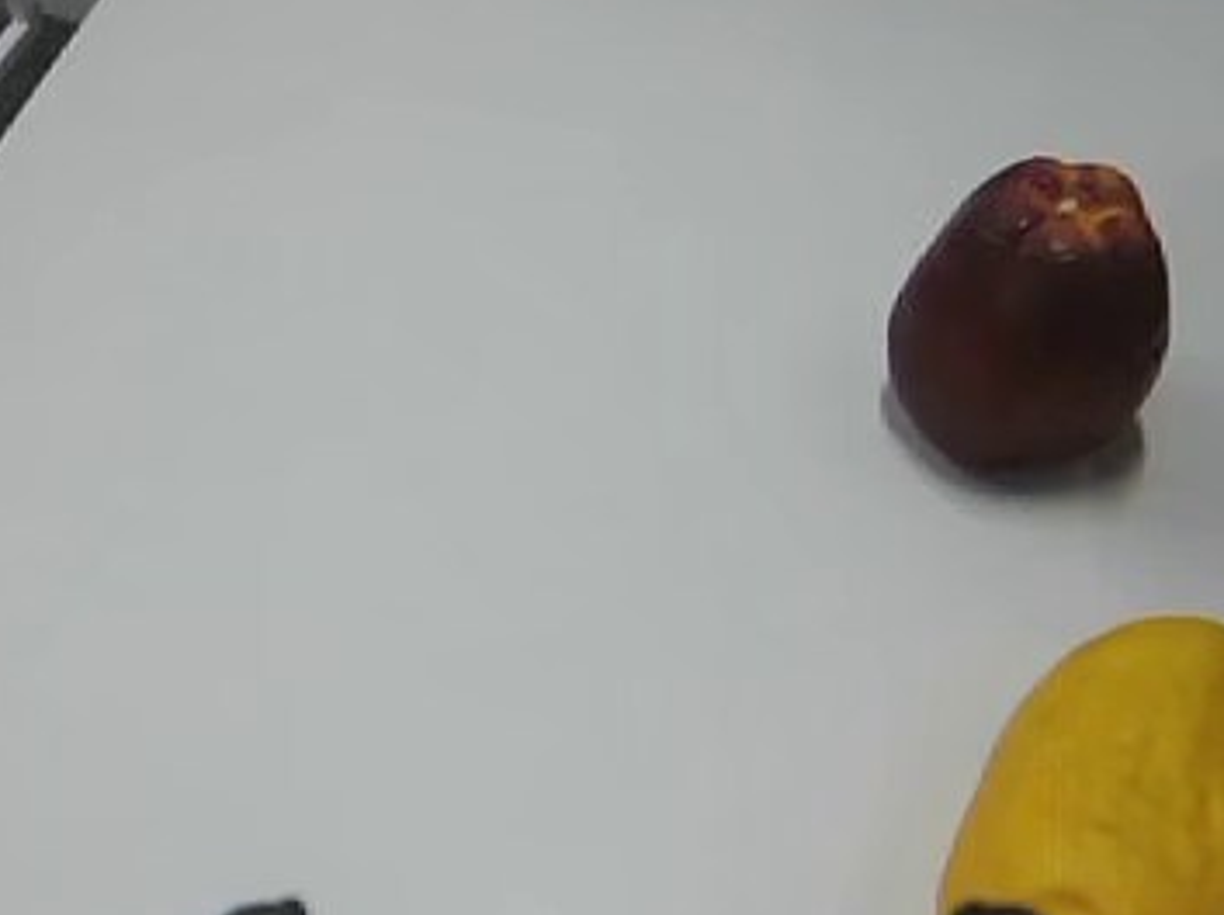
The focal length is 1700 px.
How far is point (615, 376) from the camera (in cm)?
47.9
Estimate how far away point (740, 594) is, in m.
0.429
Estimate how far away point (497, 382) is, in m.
0.477
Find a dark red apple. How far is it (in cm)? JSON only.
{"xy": [1031, 313], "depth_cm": 41.5}
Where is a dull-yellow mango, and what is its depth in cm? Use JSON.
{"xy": [1128, 805], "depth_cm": 33.5}
